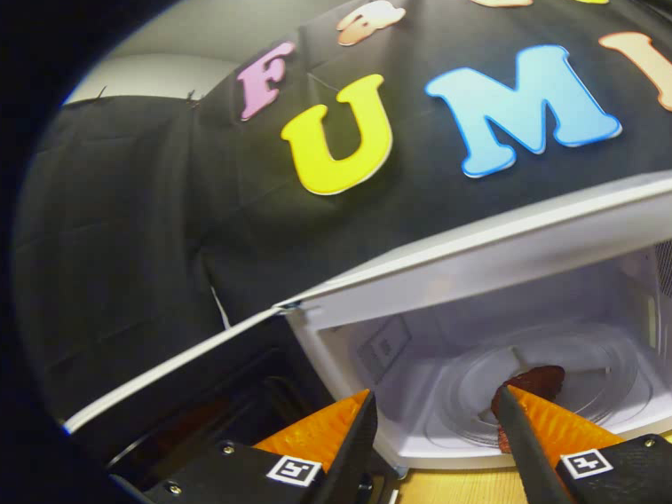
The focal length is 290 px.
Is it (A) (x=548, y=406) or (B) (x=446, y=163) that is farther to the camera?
(B) (x=446, y=163)

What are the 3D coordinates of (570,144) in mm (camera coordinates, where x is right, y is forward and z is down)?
(388, 361, -243)

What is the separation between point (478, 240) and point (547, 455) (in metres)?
0.105

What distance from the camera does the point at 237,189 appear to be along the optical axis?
0.840 m

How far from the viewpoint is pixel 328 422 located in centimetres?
11.2

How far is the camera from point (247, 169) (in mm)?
822

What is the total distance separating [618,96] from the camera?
27.2cm

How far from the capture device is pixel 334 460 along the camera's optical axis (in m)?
0.079

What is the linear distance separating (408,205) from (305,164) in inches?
11.94

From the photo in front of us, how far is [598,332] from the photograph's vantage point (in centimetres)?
22.1

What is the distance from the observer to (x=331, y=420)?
114mm

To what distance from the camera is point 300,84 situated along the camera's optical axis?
73.7 centimetres

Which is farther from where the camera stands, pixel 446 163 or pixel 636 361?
pixel 446 163

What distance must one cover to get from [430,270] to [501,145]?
0.471 meters

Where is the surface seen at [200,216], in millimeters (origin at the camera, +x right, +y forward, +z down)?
(-488, 937, -145)

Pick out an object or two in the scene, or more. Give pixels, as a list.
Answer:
- glass turntable (605,382)

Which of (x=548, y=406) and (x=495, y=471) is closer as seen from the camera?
(x=548, y=406)

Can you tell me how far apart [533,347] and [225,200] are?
0.895 metres
